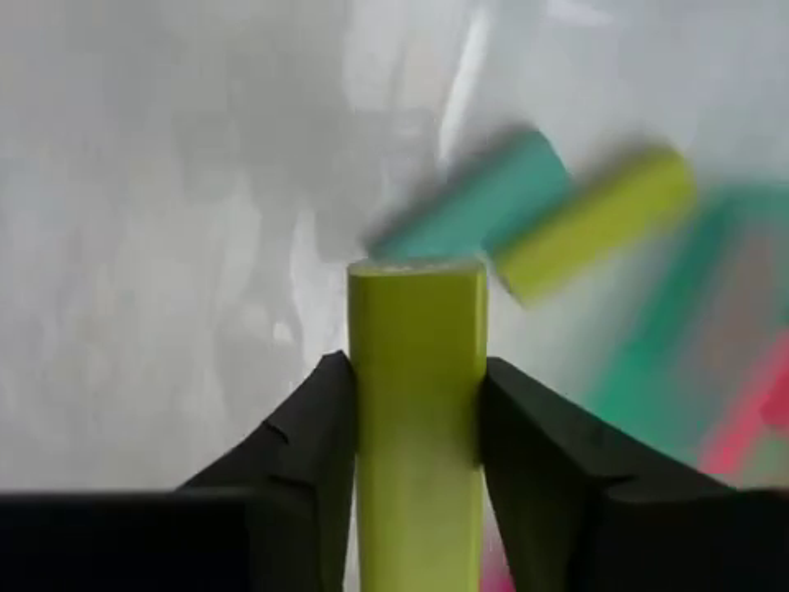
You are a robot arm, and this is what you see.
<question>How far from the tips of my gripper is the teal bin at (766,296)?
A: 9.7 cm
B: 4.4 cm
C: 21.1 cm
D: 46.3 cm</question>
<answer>C: 21.1 cm</answer>
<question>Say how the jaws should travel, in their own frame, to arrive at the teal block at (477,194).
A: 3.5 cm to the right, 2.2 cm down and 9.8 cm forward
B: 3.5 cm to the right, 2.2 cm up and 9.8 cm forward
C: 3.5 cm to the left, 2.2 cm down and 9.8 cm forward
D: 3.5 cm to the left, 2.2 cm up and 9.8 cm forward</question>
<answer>B: 3.5 cm to the right, 2.2 cm up and 9.8 cm forward</answer>
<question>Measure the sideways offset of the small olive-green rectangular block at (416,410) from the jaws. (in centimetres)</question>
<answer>0.1 cm to the right</answer>
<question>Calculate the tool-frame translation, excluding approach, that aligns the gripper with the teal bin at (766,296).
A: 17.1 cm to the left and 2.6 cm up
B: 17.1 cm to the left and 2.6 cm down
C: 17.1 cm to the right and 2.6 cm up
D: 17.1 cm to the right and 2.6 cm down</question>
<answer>D: 17.1 cm to the right and 2.6 cm down</answer>
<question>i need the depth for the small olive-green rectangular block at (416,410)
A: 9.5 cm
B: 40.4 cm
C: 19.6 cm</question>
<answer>A: 9.5 cm</answer>
